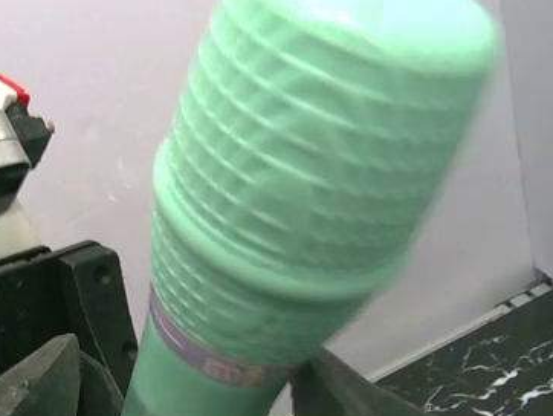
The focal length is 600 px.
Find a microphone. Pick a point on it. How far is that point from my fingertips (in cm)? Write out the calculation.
Where the fingertips would meet: pixel (182, 352), depth: about 14.9 cm
Microphone: pixel (342, 68), depth: about 6.9 cm
Forward = object depth - fingertip depth = 6.9 - 14.9 = -8.0 cm
Right of the fingertips: about 1.9 cm
Down from the fingertips: about -4.3 cm
Straight-line distance = sqrt(forward^2 + right^2 + down^2) = sqrt((-8.0)^2 + 1.9^2 + (-4.3)^2) = 9.3 cm
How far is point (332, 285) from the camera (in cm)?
8.8
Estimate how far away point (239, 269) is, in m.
0.088
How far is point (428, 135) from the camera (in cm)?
7.4
